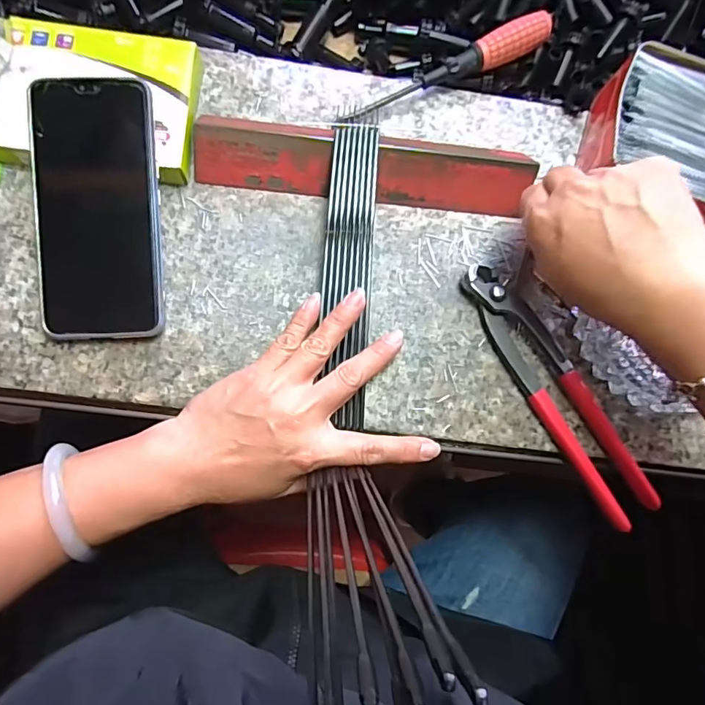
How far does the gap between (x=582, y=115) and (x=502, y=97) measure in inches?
2.41

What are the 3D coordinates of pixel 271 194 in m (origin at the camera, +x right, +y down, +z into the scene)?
(-0.058, -0.108, 0.343)

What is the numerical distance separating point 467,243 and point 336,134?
4.58 inches

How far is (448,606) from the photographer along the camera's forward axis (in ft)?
1.463

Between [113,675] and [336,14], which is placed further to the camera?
[336,14]

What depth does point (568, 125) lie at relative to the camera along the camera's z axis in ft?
1.296

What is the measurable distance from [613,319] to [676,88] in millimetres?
186

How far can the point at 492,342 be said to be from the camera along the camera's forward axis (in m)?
0.343

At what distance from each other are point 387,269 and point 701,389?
0.621 feet

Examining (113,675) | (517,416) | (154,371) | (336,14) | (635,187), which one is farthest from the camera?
(336,14)

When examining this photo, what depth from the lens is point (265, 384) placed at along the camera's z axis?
0.279 metres

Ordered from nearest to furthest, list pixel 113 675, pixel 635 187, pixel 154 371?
pixel 113 675 < pixel 635 187 < pixel 154 371

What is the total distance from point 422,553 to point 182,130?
431mm

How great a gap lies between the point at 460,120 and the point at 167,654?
1.312ft

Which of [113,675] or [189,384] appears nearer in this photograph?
[113,675]

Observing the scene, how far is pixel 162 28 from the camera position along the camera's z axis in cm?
35.9

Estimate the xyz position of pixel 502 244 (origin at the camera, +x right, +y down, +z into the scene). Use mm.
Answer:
(105, -74, 363)

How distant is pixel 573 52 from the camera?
0.394 meters

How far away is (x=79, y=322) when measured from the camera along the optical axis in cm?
29.0

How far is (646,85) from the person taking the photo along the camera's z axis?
35.0cm

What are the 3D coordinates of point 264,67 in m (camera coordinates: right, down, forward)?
(-0.065, -0.203, 0.364)

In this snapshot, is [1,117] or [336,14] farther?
[336,14]

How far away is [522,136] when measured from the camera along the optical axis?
1.265 feet
